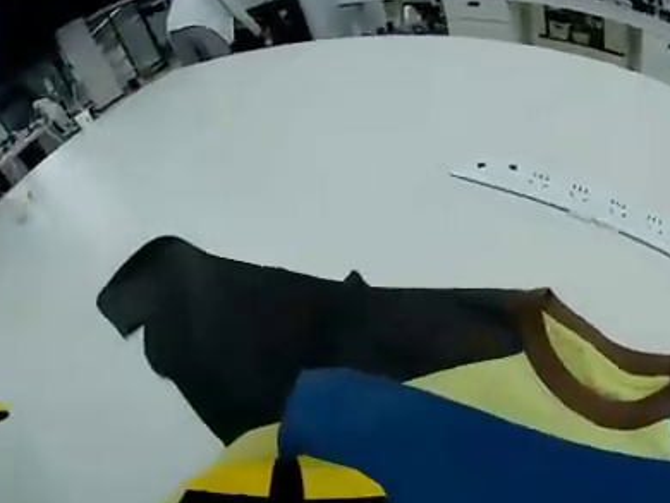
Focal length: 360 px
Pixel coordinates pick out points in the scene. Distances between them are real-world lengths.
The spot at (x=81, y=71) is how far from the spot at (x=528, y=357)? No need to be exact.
651 cm
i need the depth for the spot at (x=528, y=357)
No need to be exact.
19 cm
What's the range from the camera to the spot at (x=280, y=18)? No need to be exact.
211 cm
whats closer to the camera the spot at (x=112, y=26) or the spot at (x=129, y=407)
the spot at (x=129, y=407)
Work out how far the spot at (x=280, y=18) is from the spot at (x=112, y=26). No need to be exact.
442 cm
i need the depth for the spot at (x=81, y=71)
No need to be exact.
426 cm
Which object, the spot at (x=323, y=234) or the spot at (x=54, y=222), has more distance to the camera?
the spot at (x=54, y=222)
